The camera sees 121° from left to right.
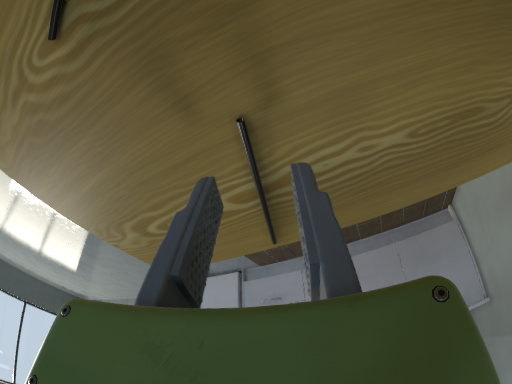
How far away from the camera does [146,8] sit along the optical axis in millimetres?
94

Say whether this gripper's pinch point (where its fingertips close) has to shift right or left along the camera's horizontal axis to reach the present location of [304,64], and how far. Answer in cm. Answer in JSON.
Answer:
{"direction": "right", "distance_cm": 2.9}

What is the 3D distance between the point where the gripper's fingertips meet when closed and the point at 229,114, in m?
0.05

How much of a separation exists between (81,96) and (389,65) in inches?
8.17

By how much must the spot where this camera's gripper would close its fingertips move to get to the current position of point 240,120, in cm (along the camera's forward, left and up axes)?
(1.2, 1.0, 3.9)

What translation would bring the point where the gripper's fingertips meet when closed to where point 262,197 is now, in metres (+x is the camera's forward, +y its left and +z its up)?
(0.071, -0.006, -0.014)

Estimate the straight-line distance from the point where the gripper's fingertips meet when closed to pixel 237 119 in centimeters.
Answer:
4.3

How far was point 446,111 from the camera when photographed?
146mm

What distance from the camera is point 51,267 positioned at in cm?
275.1

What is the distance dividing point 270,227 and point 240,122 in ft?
0.45

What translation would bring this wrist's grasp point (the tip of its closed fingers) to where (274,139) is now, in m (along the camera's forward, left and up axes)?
(0.027, -0.013, 0.029)

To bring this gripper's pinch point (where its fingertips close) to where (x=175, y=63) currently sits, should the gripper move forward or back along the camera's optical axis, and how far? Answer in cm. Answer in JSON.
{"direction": "back", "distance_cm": 2.3}

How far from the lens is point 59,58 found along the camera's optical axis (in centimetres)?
10.4

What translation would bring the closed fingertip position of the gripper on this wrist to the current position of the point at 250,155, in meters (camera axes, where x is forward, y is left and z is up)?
(0.031, 0.004, 0.018)

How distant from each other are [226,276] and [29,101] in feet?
8.03

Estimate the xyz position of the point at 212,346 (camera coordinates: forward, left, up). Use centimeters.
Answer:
(3.9, 0.8, -2.9)

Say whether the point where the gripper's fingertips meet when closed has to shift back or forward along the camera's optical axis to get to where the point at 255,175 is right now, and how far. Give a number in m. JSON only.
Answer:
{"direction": "forward", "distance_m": 0.048}

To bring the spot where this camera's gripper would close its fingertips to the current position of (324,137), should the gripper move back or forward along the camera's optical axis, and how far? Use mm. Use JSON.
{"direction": "forward", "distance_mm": 26}

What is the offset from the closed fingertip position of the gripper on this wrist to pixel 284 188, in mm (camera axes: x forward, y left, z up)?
(71, -26, -6)

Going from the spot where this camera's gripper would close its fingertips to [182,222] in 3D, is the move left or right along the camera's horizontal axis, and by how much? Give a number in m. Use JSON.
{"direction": "left", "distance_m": 0.031}
